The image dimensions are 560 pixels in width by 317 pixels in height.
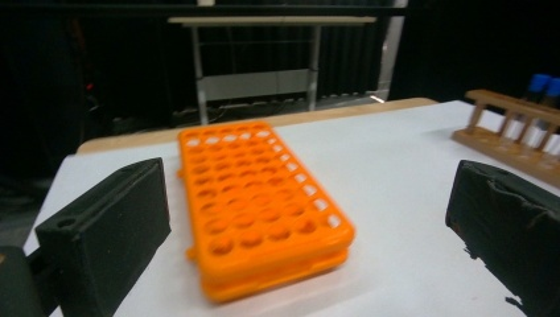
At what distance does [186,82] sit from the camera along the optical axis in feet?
6.92

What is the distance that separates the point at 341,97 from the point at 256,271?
2.57 m

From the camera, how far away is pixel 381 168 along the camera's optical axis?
1.336 ft

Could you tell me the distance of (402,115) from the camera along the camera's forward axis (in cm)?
59.2

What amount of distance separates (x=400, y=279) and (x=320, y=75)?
7.734 feet

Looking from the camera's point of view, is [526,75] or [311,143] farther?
[526,75]

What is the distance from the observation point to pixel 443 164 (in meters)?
0.42

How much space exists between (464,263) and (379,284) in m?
0.09

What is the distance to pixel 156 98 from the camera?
165.3 centimetres

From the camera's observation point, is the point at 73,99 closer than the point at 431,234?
No

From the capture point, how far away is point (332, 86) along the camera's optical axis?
254.2 centimetres

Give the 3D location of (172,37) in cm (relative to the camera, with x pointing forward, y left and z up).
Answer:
(192.4, 72.7, 82.0)

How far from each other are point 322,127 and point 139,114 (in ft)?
5.23

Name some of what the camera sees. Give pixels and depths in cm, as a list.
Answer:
- orange rack (258, 198): 26.7 cm

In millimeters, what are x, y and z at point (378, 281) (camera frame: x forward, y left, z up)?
(245, -84, -105)

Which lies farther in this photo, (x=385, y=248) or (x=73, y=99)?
(x=73, y=99)

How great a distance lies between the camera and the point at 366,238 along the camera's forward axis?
0.29 metres

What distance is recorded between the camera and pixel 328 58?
7.848 ft
